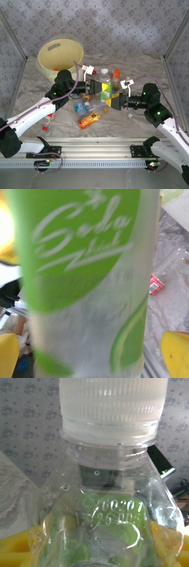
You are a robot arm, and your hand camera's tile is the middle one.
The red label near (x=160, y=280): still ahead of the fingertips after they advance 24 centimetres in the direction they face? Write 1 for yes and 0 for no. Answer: 1
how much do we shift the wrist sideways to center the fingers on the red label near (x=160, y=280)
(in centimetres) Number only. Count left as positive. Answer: -21.6
